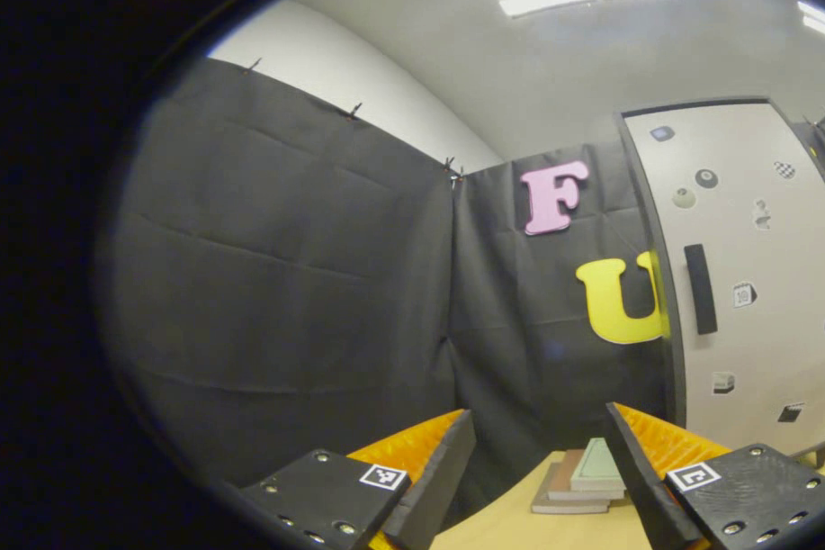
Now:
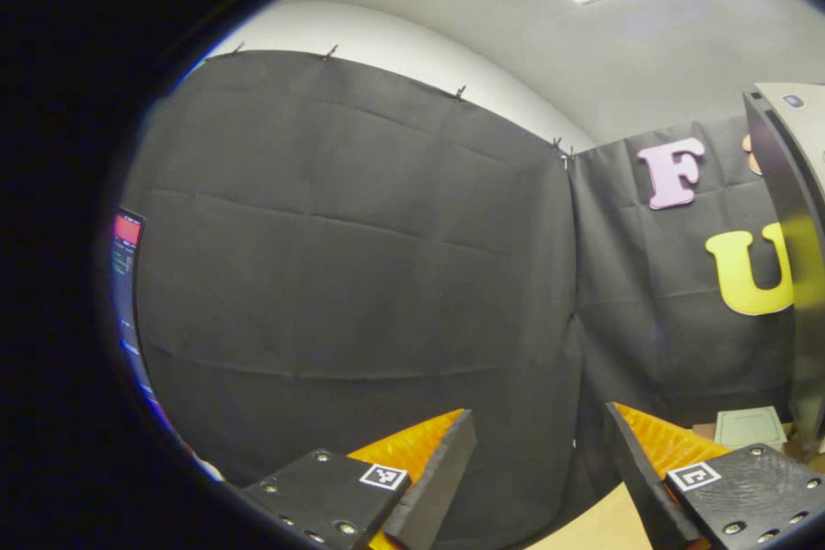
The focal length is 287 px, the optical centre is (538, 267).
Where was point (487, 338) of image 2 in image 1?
[350, 360]
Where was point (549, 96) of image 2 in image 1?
[460, 113]
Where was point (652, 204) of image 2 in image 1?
[527, 230]
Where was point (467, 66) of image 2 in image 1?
[383, 78]
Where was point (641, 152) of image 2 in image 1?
[525, 176]
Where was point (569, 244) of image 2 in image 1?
[445, 267]
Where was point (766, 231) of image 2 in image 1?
[640, 259]
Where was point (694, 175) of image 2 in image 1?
[573, 201]
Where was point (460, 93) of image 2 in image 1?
[355, 110]
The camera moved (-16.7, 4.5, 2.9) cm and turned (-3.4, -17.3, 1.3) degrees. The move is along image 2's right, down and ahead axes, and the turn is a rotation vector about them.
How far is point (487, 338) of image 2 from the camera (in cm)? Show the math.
Match in image 1: (350, 360)
Lens distortion: too large to triangulate
Depth by eye ≈ 78.5 cm
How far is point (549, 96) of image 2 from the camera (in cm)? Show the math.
Match in image 1: (460, 113)
Lens distortion: too large to triangulate
Depth by eye ≈ 218.4 cm
